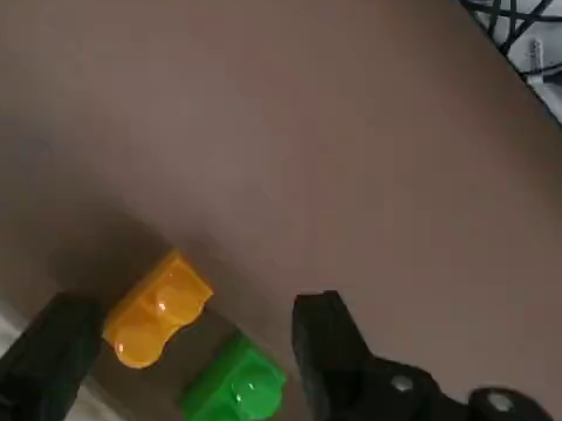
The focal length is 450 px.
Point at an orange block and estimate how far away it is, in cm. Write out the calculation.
Position in the image: (166, 301)
Opposite edges: (116, 353), (194, 272)
Apparent span = √((194 - 116)² + (353 - 272)²) = 112 px
Real span ≈ 6.0 cm
Depth = focal length × real span / apparent span = 450 × 6.0 / 112 = 24.1 cm
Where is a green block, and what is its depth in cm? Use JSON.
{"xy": [237, 393], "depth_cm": 26.1}
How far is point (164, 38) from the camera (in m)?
0.304
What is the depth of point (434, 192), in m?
0.337
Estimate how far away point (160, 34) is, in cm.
30.4
